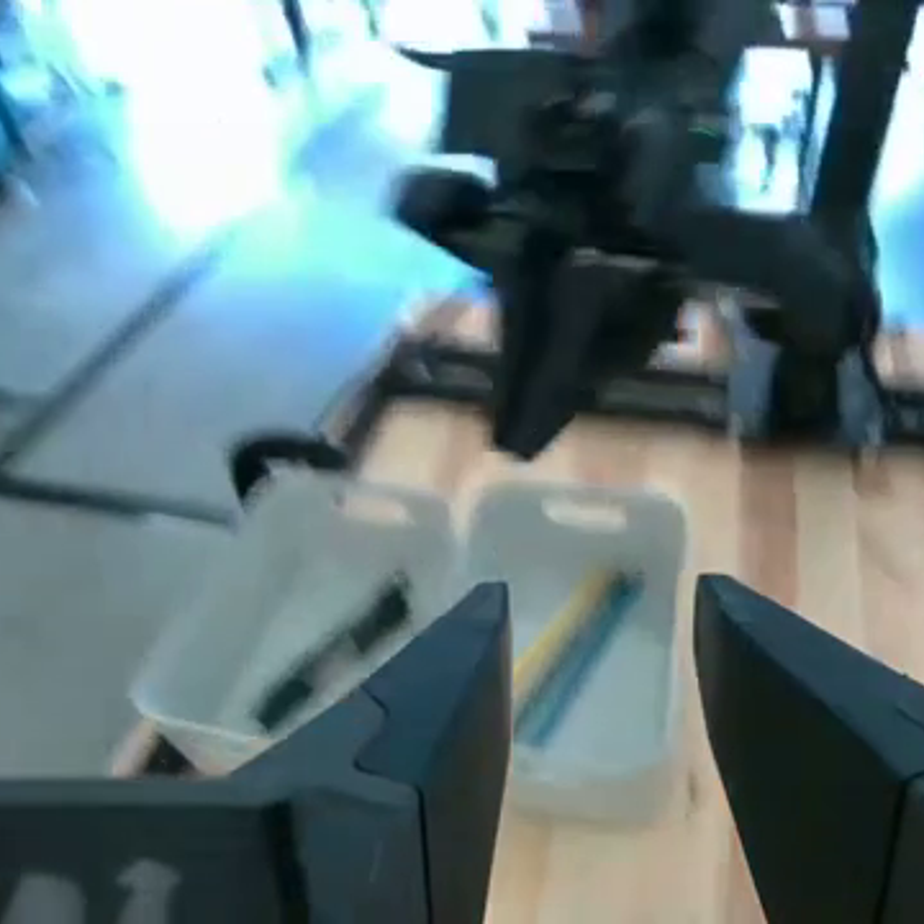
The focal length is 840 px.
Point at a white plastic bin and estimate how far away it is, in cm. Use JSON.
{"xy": [340, 535], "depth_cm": 59.7}
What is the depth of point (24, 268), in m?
2.913
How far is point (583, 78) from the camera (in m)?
0.251
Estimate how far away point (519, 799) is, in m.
0.468
